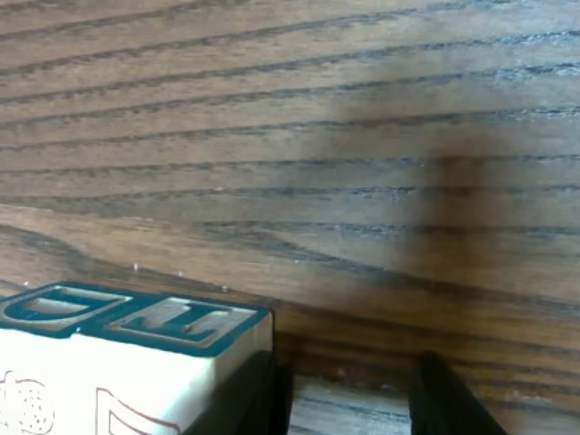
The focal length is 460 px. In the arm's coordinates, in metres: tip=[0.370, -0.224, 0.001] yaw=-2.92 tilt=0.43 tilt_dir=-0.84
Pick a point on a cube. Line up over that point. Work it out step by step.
Cube: at (88, 365)
Where the gripper would land: (339, 365)
Gap right in the picture ≈ -0.039 m
Gap up in the picture ≈ 0.008 m
Picture right, in the arm's axes = (cos(yaw), sin(yaw)) = (cos(-2.92), sin(-2.92)) = (-0.976, -0.220)
Picture up, in the arm's axes = (-sin(yaw), cos(yaw)) = (0.220, -0.976)
Move = gap right * picture right + gap up * picture up = -0.039 * (-0.976, -0.220) + 0.008 * (0.220, -0.976) = (0.040, 0.001) m
Goal = tip + move = (0.370, -0.224) + (0.040, 0.001) = (0.410, -0.223) m
Length of the move = sqrt(0.040^2 + 0.001^2) = 0.040 m
Lined up to begin with (within 0.02 m)? 0.040 >= 0.02, so no
